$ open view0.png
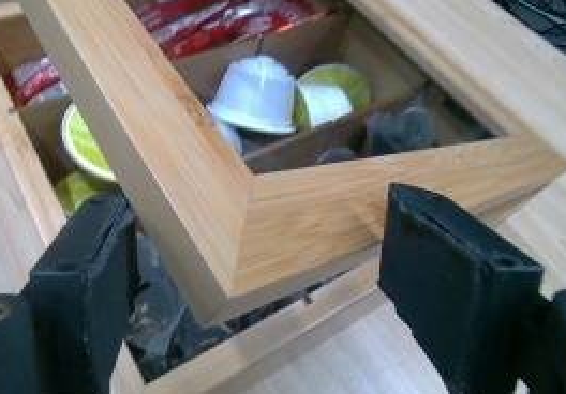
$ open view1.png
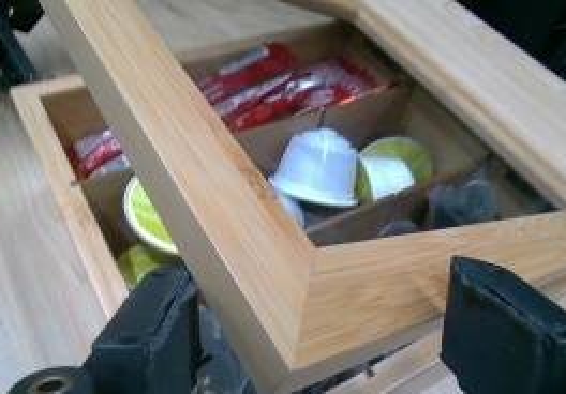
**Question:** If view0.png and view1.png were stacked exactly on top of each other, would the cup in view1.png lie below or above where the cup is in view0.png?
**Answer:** below

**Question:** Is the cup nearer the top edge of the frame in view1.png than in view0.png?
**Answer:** no

